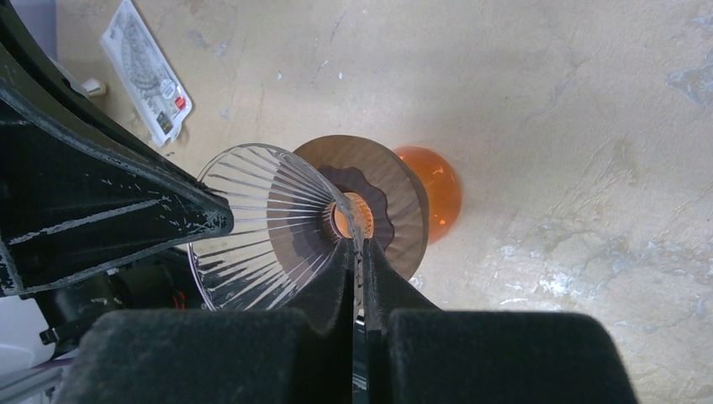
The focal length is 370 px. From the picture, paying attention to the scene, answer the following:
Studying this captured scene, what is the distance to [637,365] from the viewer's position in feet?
0.91

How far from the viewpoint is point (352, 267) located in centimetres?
11.2

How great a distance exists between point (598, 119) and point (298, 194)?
0.745 feet

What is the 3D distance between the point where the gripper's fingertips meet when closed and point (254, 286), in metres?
0.07

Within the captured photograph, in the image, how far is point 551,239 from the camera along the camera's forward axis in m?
0.29

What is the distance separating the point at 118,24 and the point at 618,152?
0.58 metres

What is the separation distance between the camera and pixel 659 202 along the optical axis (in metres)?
0.26

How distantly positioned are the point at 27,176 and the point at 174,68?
37.0 cm

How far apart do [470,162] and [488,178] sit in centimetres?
2.0

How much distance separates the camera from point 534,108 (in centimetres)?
28.2

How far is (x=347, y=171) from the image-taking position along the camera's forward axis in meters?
0.20

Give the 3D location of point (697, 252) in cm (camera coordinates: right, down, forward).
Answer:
(23.3, 3.1, 25.2)

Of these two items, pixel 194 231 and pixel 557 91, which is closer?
pixel 194 231

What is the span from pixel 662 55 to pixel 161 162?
0.32 meters

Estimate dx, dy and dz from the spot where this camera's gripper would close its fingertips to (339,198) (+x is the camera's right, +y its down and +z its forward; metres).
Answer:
(-0.010, -0.020, 0.024)

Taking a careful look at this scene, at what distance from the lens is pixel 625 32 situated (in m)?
0.25

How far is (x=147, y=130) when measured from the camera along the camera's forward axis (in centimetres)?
47.1

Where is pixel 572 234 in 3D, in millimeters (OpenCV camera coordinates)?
(163, 21, 283)

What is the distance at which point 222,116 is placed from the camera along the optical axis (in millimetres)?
415

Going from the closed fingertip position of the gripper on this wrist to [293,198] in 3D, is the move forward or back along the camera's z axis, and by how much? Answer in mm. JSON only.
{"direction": "forward", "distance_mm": 43}

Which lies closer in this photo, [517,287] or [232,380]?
[232,380]

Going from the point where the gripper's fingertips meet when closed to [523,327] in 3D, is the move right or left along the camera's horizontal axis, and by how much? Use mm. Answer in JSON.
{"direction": "right", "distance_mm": 16}

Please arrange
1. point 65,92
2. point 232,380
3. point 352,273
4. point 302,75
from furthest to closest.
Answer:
1. point 302,75
2. point 65,92
3. point 352,273
4. point 232,380

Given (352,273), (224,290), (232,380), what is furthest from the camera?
(224,290)

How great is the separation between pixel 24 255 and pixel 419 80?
0.28m

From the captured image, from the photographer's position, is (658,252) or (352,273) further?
(658,252)

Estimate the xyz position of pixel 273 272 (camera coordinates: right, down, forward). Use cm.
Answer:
(-4.9, 3.5, 19.8)
